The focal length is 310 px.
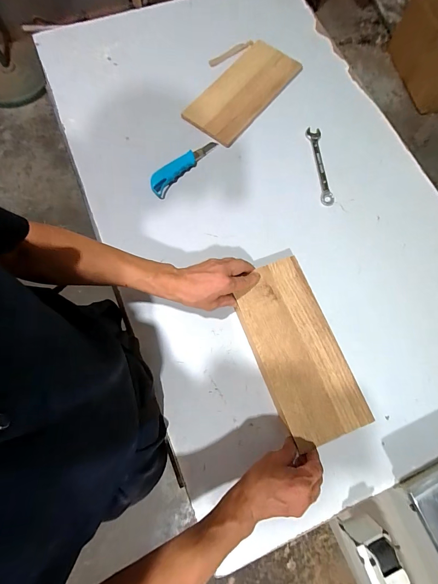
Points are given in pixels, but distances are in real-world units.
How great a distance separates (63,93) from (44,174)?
113.4cm

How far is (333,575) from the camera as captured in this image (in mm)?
1216

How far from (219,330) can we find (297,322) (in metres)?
0.138

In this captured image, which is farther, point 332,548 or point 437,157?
point 437,157

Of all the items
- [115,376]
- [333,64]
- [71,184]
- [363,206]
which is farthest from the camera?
[71,184]

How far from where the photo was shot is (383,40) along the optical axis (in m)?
1.841

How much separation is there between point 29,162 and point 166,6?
1257 millimetres

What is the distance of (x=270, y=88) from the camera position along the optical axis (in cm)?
71.8

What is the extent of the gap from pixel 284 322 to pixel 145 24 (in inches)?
31.38

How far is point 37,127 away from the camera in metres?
1.856

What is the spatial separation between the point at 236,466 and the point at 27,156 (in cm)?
192.6

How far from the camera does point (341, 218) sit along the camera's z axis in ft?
2.101

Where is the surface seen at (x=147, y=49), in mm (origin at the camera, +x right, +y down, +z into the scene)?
(-171, -580, 731)

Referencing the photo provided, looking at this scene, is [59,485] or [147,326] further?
[147,326]

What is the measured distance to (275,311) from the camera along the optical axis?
52.5cm

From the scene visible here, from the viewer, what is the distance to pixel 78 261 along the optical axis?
42.7 centimetres

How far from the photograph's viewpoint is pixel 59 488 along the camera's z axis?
23.4cm

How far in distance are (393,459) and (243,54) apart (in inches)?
35.79

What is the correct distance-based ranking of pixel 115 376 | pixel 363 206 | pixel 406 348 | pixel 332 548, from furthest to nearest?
pixel 332 548 > pixel 363 206 > pixel 406 348 > pixel 115 376

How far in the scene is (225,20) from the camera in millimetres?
787

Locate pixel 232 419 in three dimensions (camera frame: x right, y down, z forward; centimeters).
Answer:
(2.3, 21.5, 51.6)

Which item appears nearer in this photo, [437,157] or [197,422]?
[197,422]

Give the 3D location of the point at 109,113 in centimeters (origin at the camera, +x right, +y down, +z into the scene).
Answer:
(-25.2, -41.0, 70.1)
